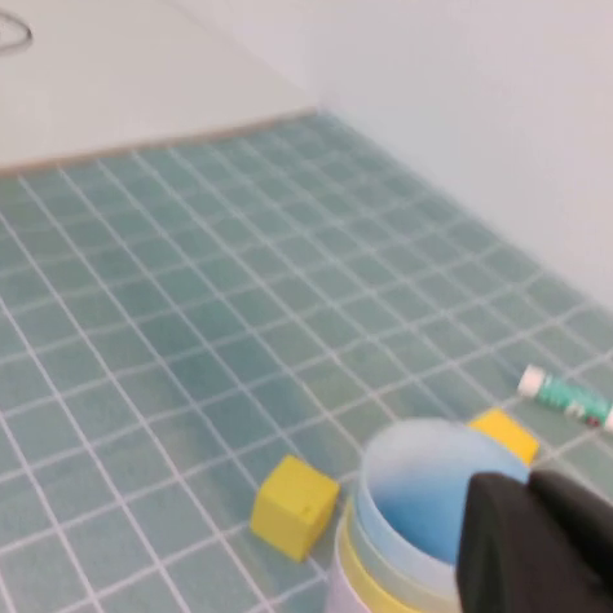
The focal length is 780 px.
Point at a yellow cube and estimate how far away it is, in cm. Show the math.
Position in the image: (296, 497)
Opposite edges: (269, 543), (317, 471)
Size in the image = √((317 − 269)² + (543 − 471)²) = 87 px
Real size ≈ 4.7 cm
Distance = focal length × real size / size in the image = 780 × 4.7 / 87 = 42.1 cm
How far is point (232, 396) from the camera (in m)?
0.507
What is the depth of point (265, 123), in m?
0.797
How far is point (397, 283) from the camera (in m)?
0.614
